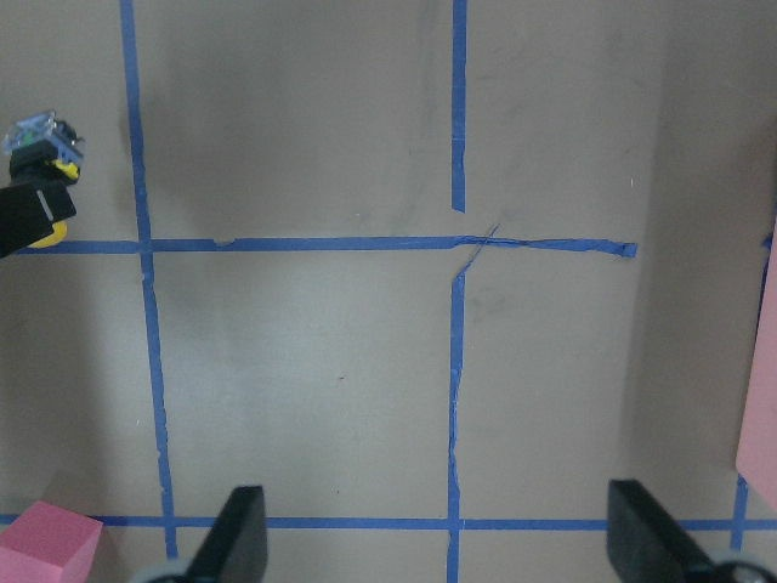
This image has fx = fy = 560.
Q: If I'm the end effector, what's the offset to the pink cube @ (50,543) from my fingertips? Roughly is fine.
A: 11 inches to the left / 7 inches down / 10 inches forward.
